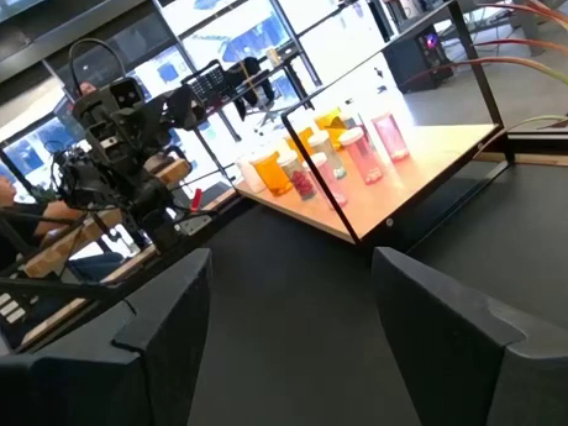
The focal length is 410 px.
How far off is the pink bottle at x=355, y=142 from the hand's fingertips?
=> 420 mm
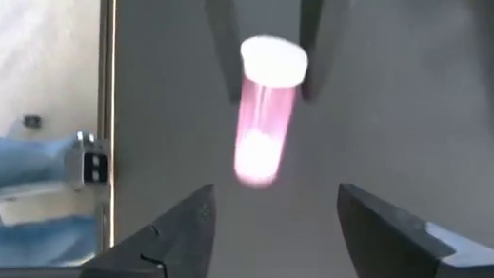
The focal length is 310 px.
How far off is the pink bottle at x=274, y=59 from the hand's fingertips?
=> 53 mm
